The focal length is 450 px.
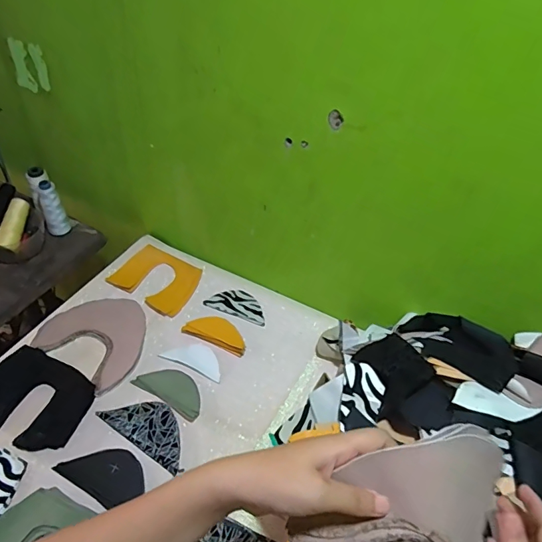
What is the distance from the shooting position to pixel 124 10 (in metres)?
0.639

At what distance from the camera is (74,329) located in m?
0.715

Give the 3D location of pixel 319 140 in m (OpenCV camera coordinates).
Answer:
(0.062, -0.170, 0.613)

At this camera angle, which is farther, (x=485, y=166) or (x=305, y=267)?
(x=305, y=267)

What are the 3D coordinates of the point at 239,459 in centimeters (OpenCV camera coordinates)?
(-2.2, 13.3, 30.6)

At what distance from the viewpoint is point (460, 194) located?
1.847 ft

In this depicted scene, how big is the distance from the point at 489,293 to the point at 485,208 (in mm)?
122

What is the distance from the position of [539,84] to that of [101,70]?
61.5 cm

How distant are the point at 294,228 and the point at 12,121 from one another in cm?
64.6

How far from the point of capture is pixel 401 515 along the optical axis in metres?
0.293

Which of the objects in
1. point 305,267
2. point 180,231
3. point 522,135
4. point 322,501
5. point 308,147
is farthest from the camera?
point 180,231

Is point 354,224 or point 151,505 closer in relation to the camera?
point 151,505

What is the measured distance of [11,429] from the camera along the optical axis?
23.39 inches

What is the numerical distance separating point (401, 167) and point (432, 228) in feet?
0.298

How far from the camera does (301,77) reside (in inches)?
22.57

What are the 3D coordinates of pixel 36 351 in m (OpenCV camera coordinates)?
(-0.368, 0.125, 0.669)

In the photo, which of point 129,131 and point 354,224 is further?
point 129,131

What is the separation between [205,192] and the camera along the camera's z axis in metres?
0.770

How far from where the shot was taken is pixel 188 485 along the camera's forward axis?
0.294 meters

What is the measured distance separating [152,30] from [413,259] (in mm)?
482

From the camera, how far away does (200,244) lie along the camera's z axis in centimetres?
85.9

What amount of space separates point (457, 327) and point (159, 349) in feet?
1.450

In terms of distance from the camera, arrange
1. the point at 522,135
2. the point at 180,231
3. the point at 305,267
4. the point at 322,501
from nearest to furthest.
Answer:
1. the point at 322,501
2. the point at 522,135
3. the point at 305,267
4. the point at 180,231
